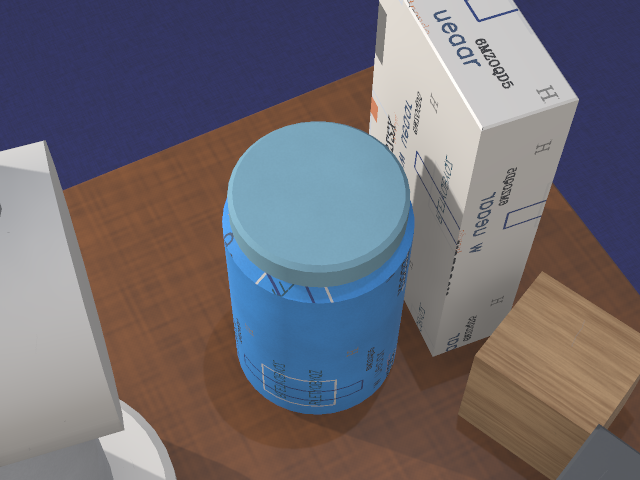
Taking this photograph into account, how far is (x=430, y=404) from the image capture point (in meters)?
0.53

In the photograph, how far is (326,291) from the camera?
0.42 m

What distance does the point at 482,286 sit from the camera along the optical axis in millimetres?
494

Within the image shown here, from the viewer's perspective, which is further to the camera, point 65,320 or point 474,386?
point 474,386

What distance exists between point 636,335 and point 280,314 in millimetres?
156

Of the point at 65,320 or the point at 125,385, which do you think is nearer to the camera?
the point at 65,320

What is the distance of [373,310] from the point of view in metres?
0.45

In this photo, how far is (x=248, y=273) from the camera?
0.43m

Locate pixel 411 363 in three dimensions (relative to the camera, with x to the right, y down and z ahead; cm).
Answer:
(4.4, 6.0, 53.7)

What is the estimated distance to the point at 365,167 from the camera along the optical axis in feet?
1.43

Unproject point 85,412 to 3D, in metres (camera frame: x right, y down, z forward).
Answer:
(-0.064, 0.047, 0.305)

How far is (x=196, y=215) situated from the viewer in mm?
581

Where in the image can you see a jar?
[317,264]

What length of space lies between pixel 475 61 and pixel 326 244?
8.6 centimetres

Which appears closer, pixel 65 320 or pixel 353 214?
pixel 65 320

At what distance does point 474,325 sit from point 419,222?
0.07m

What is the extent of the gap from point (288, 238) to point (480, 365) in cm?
11.1

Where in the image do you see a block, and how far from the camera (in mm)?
[551, 375], 466 mm

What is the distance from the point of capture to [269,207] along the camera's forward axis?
1.394 feet
